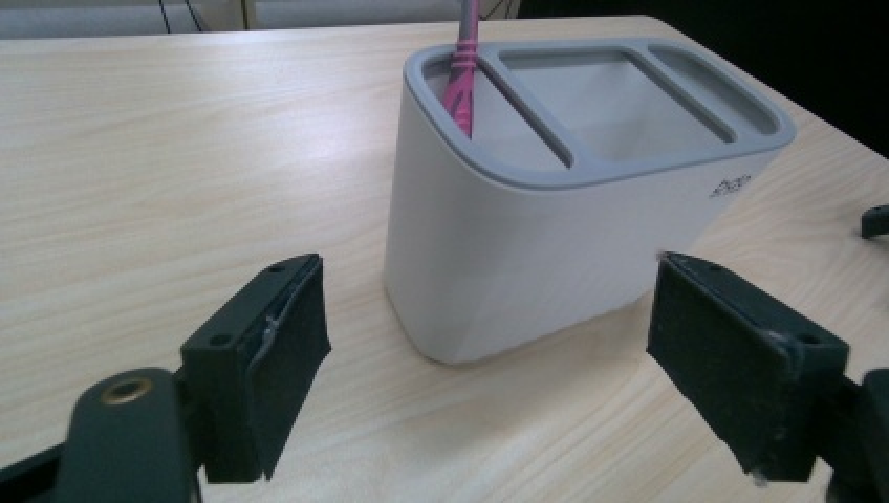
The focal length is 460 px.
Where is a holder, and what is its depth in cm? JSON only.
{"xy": [546, 229], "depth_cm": 13.7}
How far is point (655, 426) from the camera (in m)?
0.21
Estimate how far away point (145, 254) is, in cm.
21.3
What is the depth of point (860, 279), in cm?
31.1
